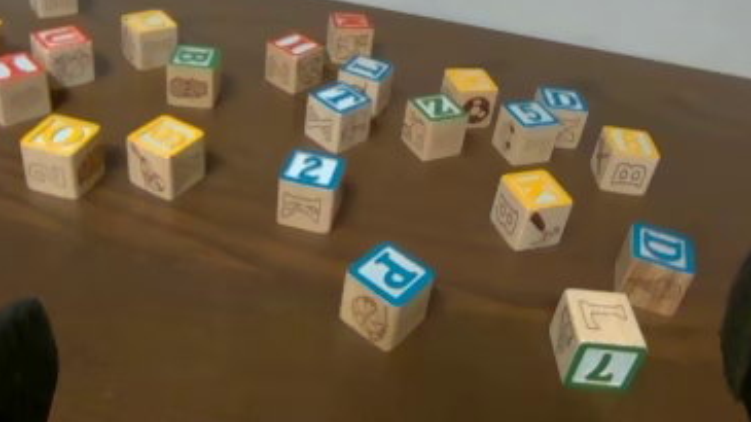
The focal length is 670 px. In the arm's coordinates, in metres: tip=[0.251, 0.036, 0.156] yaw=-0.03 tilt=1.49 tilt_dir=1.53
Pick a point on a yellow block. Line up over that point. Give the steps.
Yellow block: at (64, 134)
Spot straight below the gripper: below the image
Offset right in the image ≈ -0.158 m
Offset up in the image ≈ 0.231 m
Image right, in the arm's axes = (cos(yaw), sin(yaw)) = (cos(-0.03), sin(-0.03)) = (1.000, -0.030)
Image up, in the arm's axes = (-sin(yaw), cos(yaw)) = (0.030, 1.000)
Move = offset right × image right + offset up × image up = -0.158 × (1.000, -0.030) + 0.231 × (0.030, 1.000) = (-0.151, 0.236) m
New position = tip + move = (0.251, 0.036) + (-0.151, 0.236) = (0.100, 0.272) m
Distance to move = √((-0.151)² + 0.236²) = 0.280 m
Lined up to begin with (within 0.02 m)? 0.280 ≥ 0.02, so no
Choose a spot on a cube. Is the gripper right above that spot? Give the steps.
Cube: at (535, 202)
Spot straight below the gripper: below the image
Offset right in the image ≈ 0.094 m
Offset up in the image ≈ 0.226 m
Image right, in the arm's axes = (cos(yaw), sin(yaw)) = (cos(-0.03), sin(-0.03)) = (1.000, -0.030)
Image up, in the arm's axes = (-sin(yaw), cos(yaw)) = (0.030, 1.000)
Move = offset right × image right + offset up × image up = 0.094 × (1.000, -0.030) + 0.226 × (0.030, 1.000) = (0.101, 0.223) m
New position = tip + move = (0.251, 0.036) + (0.101, 0.223) = (0.352, 0.259) m
Distance to move = √(0.101² + 0.223²) = 0.245 m
Lined up (within 0.02 m)? 0.245 ≥ 0.02, so no
